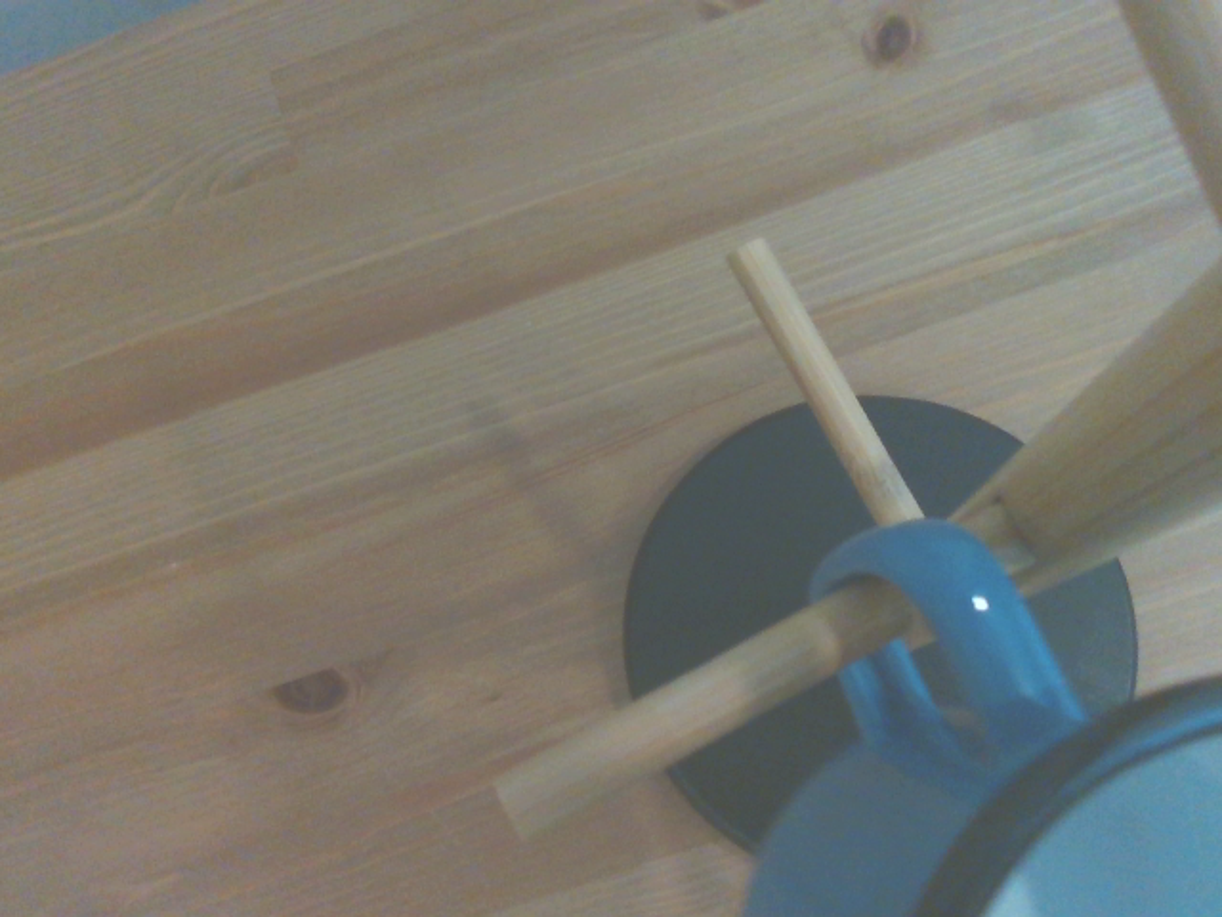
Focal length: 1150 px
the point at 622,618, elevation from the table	0.000 m
